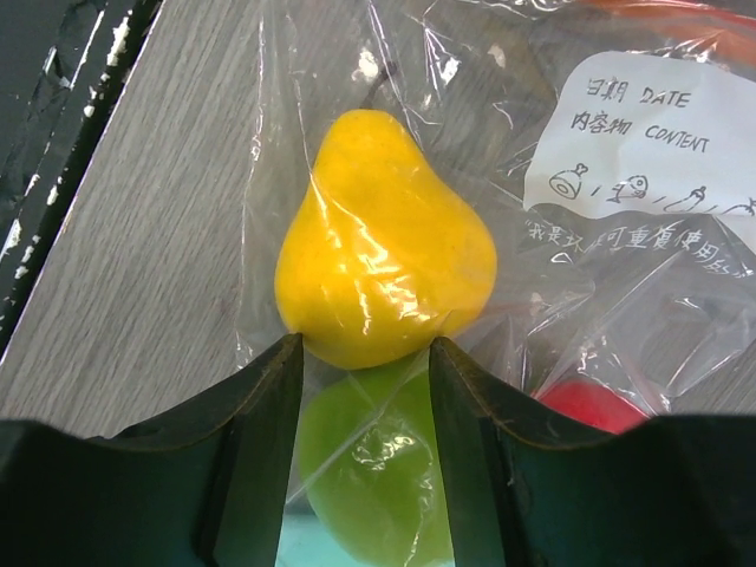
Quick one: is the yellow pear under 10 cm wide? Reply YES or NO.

YES

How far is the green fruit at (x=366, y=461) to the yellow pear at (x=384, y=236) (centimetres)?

about 7.3 cm

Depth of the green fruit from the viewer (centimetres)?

about 14.9 cm

